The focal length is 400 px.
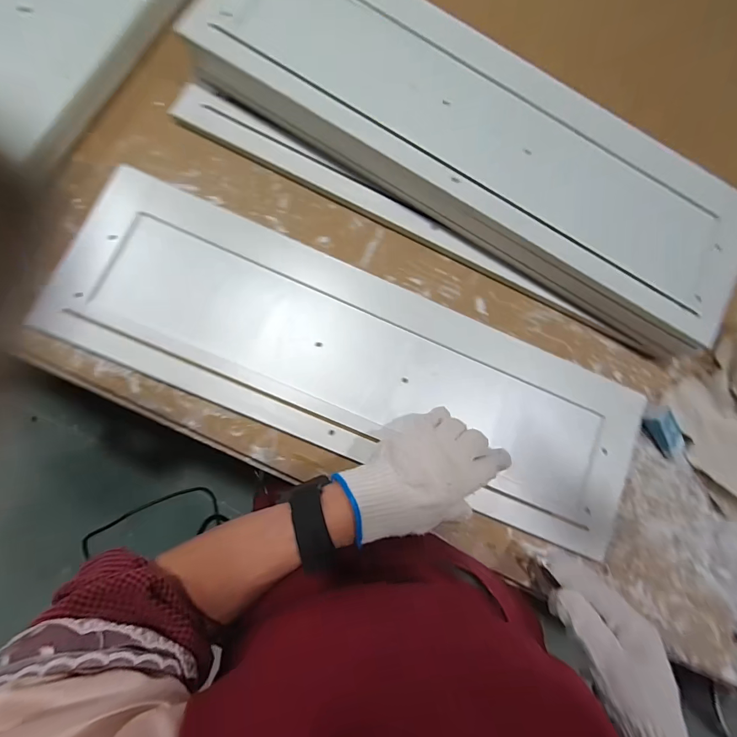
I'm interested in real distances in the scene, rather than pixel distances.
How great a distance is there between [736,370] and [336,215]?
0.482 m

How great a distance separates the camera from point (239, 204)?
0.416 meters

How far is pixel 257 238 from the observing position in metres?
0.403

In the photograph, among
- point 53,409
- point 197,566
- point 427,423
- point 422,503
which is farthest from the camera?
point 53,409

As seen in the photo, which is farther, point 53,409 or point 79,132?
point 53,409

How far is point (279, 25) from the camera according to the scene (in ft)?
1.307

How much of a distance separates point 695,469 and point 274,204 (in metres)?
0.538

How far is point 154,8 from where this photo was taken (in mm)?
388

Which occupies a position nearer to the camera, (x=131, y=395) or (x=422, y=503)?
(x=422, y=503)

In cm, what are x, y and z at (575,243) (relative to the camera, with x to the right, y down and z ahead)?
(20.2, -12.2, 38.6)

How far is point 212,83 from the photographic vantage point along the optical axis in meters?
0.413

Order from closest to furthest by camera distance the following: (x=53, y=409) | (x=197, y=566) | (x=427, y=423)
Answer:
(x=197, y=566) → (x=427, y=423) → (x=53, y=409)

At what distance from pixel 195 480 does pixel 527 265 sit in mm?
1083

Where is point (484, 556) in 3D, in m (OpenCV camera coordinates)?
(0.117, 0.191, 0.401)

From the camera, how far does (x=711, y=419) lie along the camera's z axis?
44.0 cm

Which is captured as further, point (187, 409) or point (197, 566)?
point (187, 409)

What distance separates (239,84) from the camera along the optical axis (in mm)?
405

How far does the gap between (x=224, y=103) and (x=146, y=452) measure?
1.000m

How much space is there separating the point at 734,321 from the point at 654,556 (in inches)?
11.32

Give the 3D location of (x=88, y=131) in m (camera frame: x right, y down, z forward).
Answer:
(-0.284, -0.241, 0.402)

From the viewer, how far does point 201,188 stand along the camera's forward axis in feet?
1.350

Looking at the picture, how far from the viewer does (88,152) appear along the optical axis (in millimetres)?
403

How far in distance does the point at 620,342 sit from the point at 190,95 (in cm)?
53.4
